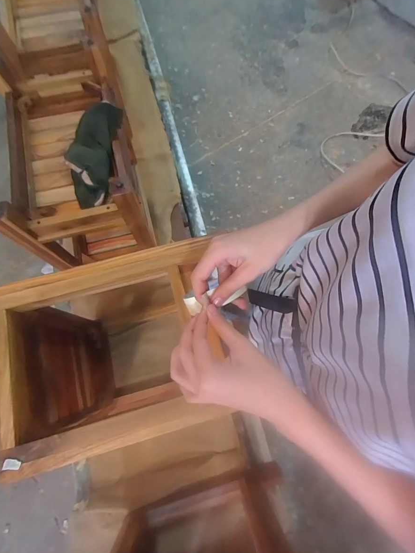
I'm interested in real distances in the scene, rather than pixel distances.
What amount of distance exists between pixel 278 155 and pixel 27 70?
1293mm

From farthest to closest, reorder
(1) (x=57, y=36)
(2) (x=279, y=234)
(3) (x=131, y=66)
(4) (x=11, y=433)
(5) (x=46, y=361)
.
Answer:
(3) (x=131, y=66) > (1) (x=57, y=36) > (5) (x=46, y=361) > (4) (x=11, y=433) > (2) (x=279, y=234)

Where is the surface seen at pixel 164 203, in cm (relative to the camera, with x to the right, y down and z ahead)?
(-17.9, -30.3, 110.6)

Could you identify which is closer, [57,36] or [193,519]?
[193,519]

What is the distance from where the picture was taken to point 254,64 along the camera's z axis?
1.95 m

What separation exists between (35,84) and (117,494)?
1.24m

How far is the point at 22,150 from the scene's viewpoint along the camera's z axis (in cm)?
69.6

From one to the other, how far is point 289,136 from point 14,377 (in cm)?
177.6

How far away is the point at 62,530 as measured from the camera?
1.08 metres

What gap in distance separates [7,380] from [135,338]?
0.53m

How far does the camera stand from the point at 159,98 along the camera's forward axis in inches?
51.28

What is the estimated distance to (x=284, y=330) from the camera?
363 millimetres

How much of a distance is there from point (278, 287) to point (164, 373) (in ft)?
2.16

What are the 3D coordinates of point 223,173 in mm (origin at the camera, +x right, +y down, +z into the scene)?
(96, -621, 1607)

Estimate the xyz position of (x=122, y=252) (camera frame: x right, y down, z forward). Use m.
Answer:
(-0.327, -0.093, 1.025)

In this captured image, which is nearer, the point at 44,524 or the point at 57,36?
the point at 57,36

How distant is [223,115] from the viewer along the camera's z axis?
1874 mm

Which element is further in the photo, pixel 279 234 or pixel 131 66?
pixel 131 66

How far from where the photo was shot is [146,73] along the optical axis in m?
1.35

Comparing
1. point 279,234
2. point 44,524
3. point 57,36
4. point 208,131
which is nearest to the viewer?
point 279,234

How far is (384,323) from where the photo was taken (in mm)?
169

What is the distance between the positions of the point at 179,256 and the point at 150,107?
1.11m

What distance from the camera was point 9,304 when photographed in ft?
1.49
